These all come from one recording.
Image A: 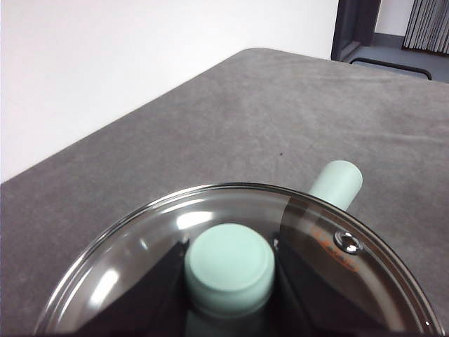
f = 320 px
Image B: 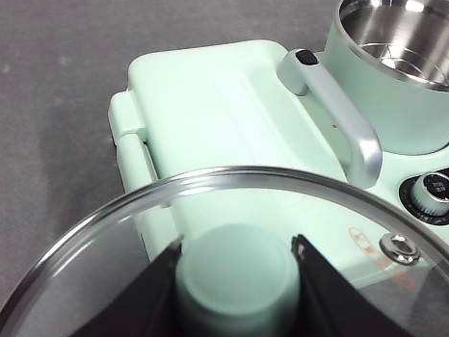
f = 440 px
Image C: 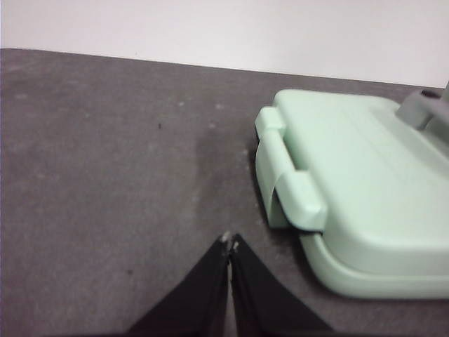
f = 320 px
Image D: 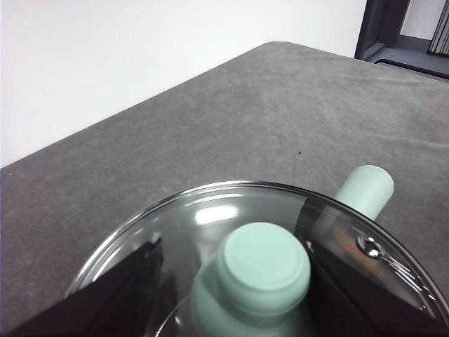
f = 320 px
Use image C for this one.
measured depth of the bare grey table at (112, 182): 34.5 cm
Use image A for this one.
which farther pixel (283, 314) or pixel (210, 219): Pixel (210, 219)
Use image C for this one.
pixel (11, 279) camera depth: 24.3 cm
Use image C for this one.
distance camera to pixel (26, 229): 28.2 cm
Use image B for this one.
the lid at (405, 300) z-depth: 16.1 cm
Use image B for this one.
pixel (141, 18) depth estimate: 60.2 cm
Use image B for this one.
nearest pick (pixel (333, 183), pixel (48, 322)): Pixel (48, 322)
